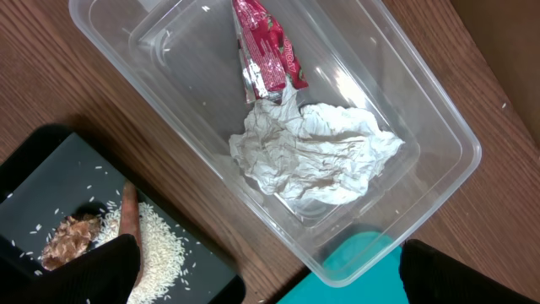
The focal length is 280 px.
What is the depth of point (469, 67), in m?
0.343
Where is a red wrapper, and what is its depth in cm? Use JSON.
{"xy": [271, 64], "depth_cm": 27.2}
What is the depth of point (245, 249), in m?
0.336
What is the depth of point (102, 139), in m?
0.299
